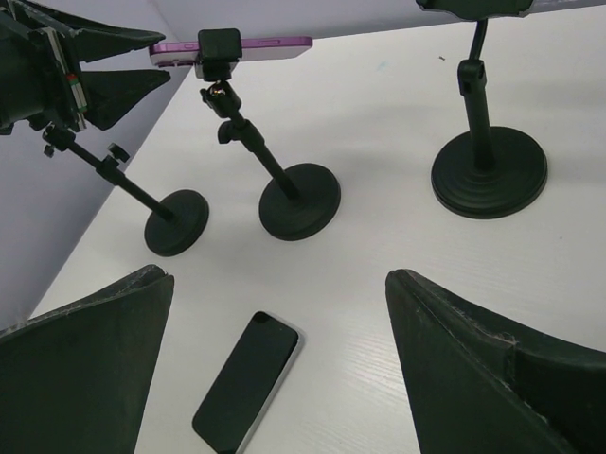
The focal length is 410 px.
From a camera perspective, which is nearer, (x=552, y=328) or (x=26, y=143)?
(x=552, y=328)

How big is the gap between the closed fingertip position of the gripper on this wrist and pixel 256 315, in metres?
0.336

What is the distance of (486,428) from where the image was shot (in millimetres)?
81

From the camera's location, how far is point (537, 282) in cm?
37.5

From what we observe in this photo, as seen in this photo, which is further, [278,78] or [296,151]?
[278,78]

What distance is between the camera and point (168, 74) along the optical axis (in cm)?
36.1

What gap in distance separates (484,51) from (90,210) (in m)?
0.723

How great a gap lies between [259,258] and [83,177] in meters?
0.455

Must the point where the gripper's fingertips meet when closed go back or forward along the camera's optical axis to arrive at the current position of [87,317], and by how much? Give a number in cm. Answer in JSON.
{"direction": "back", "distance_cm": 5.9}

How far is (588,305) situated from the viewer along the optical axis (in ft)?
1.148

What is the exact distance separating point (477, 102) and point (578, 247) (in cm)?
15.9

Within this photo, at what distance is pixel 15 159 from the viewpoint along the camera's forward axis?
65.7 cm

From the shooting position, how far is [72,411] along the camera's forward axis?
0.079 meters

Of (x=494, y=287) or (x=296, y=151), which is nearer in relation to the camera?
(x=494, y=287)

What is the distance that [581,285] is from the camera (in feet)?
1.178

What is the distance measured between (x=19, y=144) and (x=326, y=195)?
21.09 inches

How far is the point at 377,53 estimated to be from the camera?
0.626 m

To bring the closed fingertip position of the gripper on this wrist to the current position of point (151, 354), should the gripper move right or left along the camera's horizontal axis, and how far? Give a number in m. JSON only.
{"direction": "left", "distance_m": 0.038}

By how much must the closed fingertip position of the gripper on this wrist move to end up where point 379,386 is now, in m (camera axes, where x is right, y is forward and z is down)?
(0.080, 0.235, 0.131)

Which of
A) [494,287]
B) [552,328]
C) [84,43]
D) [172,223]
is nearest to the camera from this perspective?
[84,43]

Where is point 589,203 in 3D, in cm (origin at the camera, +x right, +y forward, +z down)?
(26.7, 39.0, -2.2)

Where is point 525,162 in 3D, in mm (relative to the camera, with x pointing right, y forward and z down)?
(225, 420, -66)

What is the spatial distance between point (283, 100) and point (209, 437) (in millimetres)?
496

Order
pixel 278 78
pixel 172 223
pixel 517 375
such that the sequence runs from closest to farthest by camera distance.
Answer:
pixel 517 375
pixel 172 223
pixel 278 78

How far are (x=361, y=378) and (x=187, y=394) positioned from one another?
0.208 meters

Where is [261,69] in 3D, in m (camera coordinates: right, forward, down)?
(-0.076, 0.741, -0.288)

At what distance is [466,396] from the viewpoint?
0.089 meters
